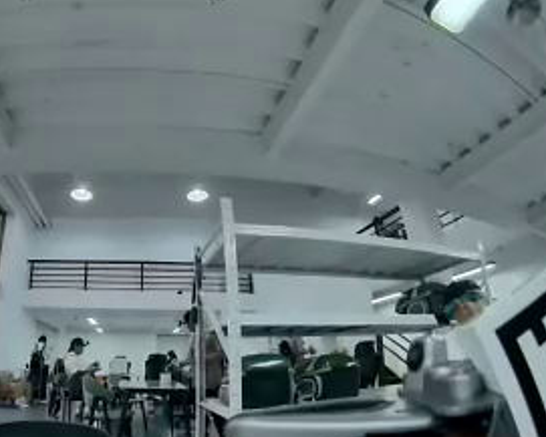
The estimated depth of point <7, 31> from the camera is 118 centimetres.
The picture puts point <349, 103> at a depth of 240 centimetres.
The distance from the camera to point <57, 329> comes out to 463 centimetres.
Between point <395, 162> and point <349, 103>, the distance is 105 centimetres.
Comparing point <218, 77> with point <361, 433>, the nearer to the camera is point <361, 433>.
Point <7, 31> lies at a distance from point <361, 433> of about 208 centimetres.
The depth of point <395, 162> is 321 centimetres.
Along the camera's viewing axis, point <248, 166> is 244 centimetres out.
